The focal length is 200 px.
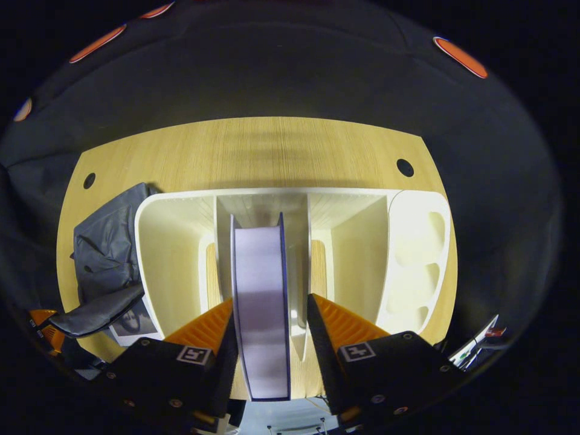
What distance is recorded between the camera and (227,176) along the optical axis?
0.36 m

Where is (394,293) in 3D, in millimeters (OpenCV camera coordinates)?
(120, 94, 179)

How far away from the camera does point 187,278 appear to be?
25.7 centimetres

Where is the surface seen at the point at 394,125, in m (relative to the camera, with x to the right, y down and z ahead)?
(0.311, -0.300, 0.440)

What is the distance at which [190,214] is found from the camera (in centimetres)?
20.5

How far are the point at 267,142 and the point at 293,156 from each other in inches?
2.74

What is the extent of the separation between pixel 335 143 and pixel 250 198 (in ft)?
1.12

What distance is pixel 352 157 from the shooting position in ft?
1.36

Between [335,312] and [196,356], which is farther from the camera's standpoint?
[335,312]

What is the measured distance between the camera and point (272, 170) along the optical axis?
14.96 inches

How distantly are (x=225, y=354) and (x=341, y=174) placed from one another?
0.40 meters

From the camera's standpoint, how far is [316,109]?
414mm

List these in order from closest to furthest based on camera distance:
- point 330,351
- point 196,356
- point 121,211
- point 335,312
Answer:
point 196,356 → point 330,351 → point 335,312 → point 121,211

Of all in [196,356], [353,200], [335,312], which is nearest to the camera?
[196,356]

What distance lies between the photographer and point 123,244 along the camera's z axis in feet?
0.80

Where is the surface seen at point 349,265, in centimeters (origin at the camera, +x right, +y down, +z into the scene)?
(8.8, 7.8, 26.7)

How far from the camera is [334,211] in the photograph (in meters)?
0.23

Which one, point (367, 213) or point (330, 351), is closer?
point (330, 351)

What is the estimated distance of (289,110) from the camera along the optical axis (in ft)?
1.38

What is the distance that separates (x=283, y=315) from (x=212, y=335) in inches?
2.06

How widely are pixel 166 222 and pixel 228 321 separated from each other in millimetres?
157

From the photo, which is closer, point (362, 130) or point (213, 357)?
point (213, 357)

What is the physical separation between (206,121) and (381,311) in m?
0.55
